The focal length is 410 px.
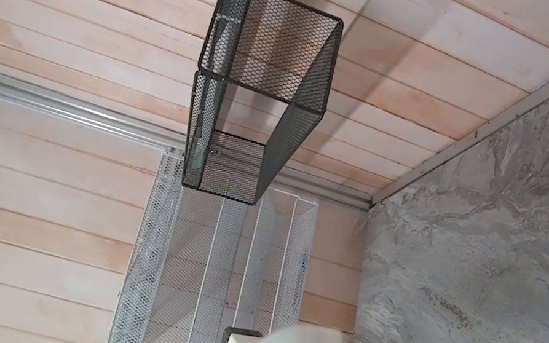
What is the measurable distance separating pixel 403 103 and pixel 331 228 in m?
0.35

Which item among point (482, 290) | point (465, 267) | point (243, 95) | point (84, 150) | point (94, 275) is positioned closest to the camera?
point (482, 290)

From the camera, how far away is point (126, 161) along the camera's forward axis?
834mm

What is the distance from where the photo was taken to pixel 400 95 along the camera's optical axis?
618 mm

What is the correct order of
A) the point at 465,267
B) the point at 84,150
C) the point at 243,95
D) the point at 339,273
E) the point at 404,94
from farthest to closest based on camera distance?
the point at 339,273, the point at 84,150, the point at 243,95, the point at 404,94, the point at 465,267

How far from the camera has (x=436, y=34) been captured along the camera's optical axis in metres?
0.51

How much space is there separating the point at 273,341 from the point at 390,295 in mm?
654

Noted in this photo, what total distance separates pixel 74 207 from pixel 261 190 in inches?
15.17

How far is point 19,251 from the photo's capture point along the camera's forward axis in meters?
0.73

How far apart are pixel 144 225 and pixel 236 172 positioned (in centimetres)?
17.8

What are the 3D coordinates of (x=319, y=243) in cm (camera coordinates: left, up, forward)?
(-9.4, -15.0, 88.7)

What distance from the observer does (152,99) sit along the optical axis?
77.4 cm

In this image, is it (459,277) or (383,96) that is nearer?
(459,277)

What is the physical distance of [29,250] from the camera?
2.425ft

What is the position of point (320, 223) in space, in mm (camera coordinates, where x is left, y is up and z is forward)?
(-98, -111, 902)

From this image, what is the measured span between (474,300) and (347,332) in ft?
1.29

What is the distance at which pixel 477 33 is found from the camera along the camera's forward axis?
0.50 meters

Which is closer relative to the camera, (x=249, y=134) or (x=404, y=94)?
(x=404, y=94)

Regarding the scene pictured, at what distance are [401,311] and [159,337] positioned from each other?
0.40 meters

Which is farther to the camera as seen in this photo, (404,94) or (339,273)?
(339,273)

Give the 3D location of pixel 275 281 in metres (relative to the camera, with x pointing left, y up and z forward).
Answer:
(0.000, -0.191, 0.735)

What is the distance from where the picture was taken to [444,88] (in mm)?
583

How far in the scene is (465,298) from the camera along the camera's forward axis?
0.51m
